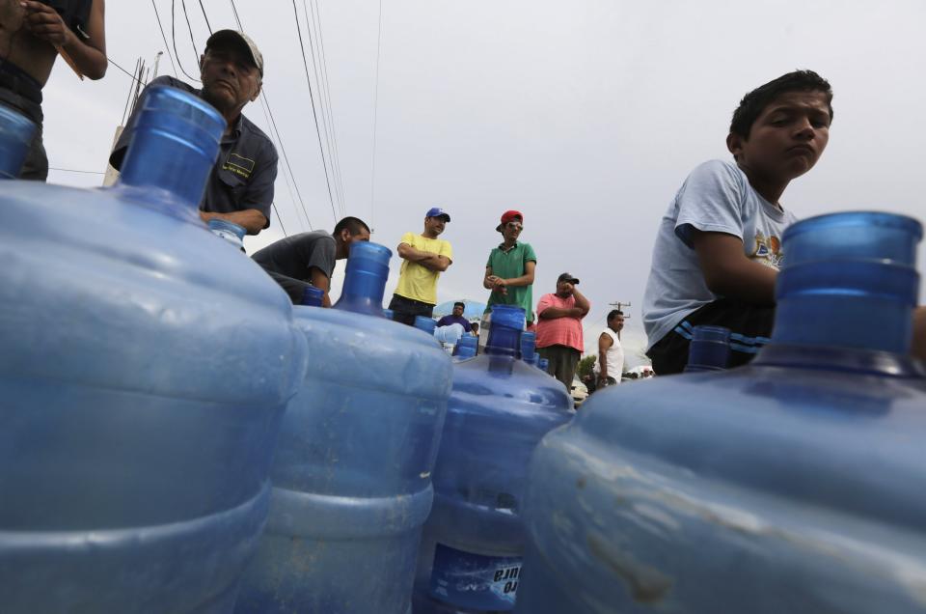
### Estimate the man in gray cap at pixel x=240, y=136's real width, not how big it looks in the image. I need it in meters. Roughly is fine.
Approx. 0.5 m.

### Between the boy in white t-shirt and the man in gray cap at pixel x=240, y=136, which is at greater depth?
The man in gray cap.

